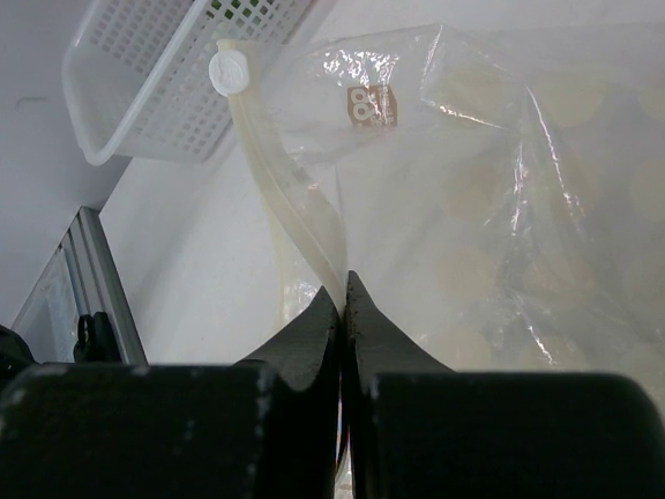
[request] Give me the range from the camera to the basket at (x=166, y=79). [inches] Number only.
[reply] 15.0
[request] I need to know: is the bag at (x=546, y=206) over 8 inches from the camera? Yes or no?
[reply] Yes.
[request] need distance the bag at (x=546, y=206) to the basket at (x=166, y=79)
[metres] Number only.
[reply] 0.312
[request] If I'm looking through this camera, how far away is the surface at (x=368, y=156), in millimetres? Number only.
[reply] 354
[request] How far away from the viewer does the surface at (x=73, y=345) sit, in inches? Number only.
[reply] 22.7
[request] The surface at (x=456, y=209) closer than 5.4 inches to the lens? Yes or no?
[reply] No.
